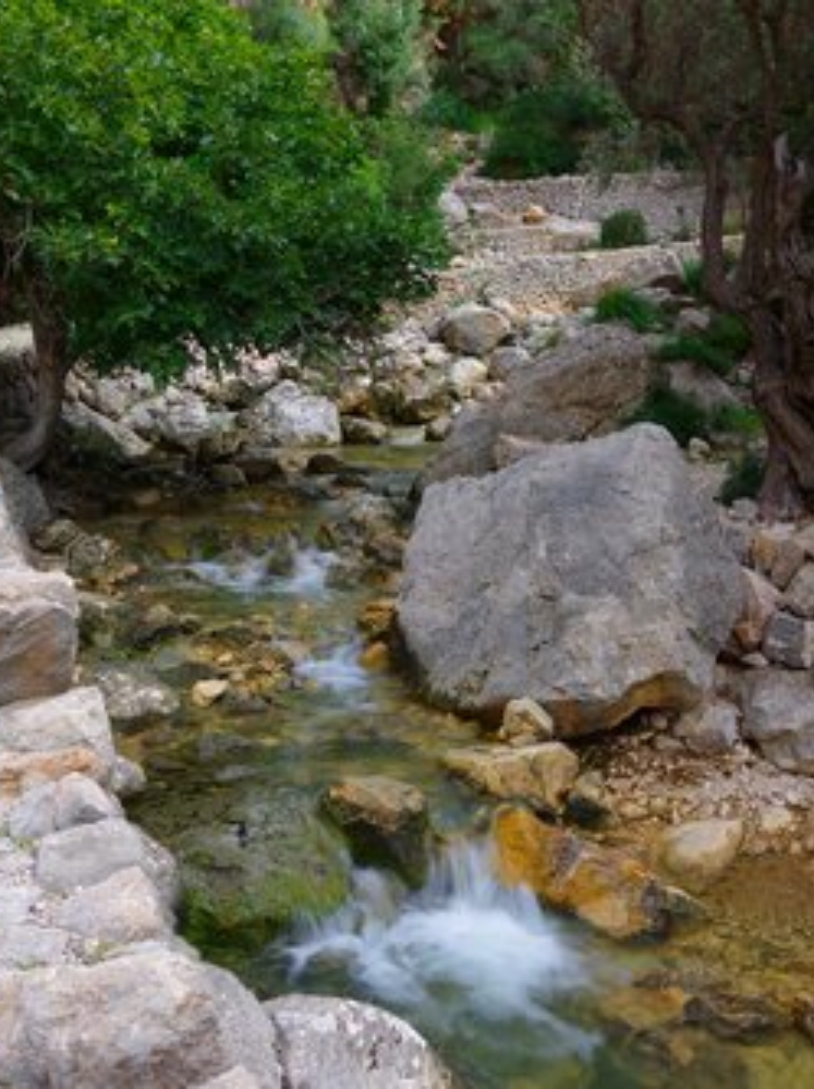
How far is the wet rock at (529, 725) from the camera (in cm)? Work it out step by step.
Edge pixels: (497, 729), (554, 729)
Real span ≈ 33.1 cm
Span in pixels = 554 − 497 = 57 px
Focal length ≈ 1340 px
Depth = focal length × real span / span in pixels = 1340 × 33.1 / 57 = 778.1 cm
